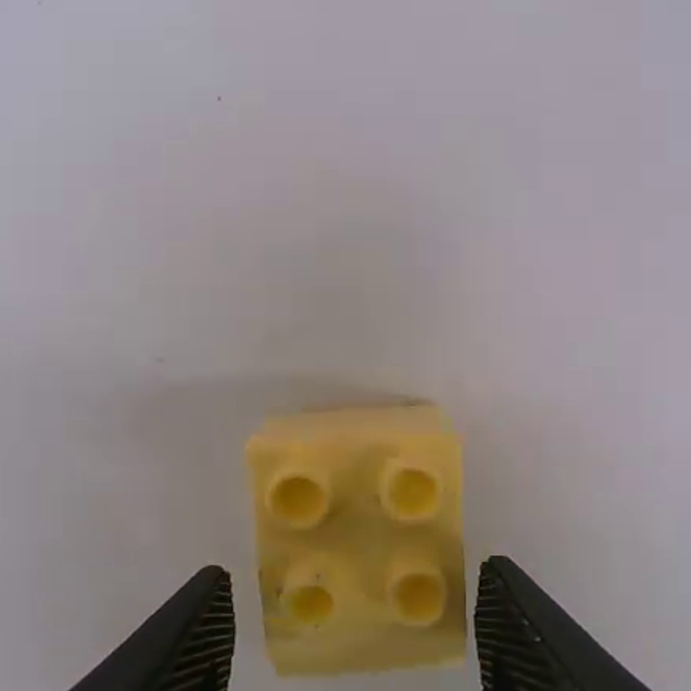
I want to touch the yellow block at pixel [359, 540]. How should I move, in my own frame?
Right by 0.0 cm; up by 1.3 cm; back by 0.2 cm.
